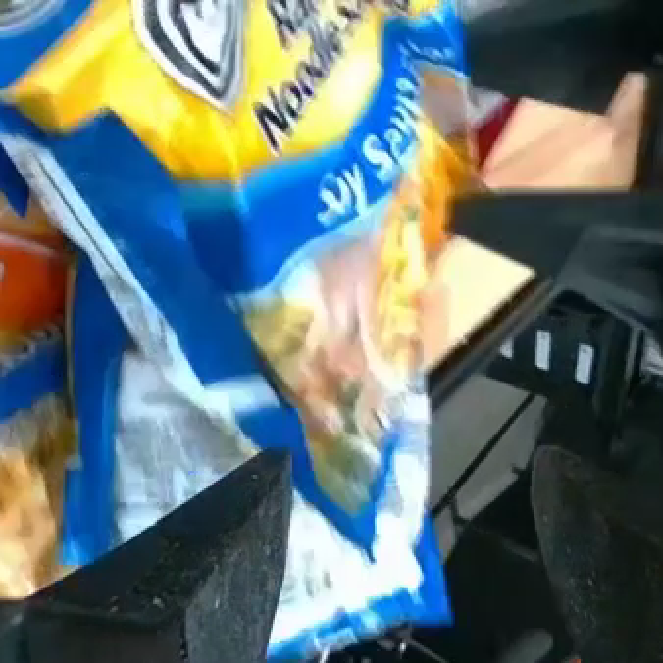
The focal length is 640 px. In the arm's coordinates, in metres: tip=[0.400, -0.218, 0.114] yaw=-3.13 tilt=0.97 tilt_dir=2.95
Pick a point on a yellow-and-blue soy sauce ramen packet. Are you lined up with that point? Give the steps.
Yellow-and-blue soy sauce ramen packet: at (212, 126)
Going straight down, the gripper lands at: (236, 397)
Error right in the picture ≈ 0.006 m (as if seen from straight overhead; perspective puts the point's pixel left of the landing spot)
Error up in the picture ≈ 0.052 m
Picture right, in the arm's axes = (cos(yaw), sin(yaw)) = (cos(-3.13), sin(-3.13)) = (-1.000, -0.012)
Picture up, in the arm's axes = (-sin(yaw), cos(yaw)) = (0.012, -1.000)
Move = error right × picture right + error up × picture up = 0.006 × (-1.000, -0.012) + 0.052 × (0.012, -1.000) = (-0.005, -0.052) m
Target = tip + move = (0.400, -0.218) + (-0.005, -0.052) = (0.395, -0.270) m
Length of the move = √((-0.005)² + (-0.052)²) = 0.052 m
Lined up (within 0.02 m)? 0.052 ≥ 0.02, so no
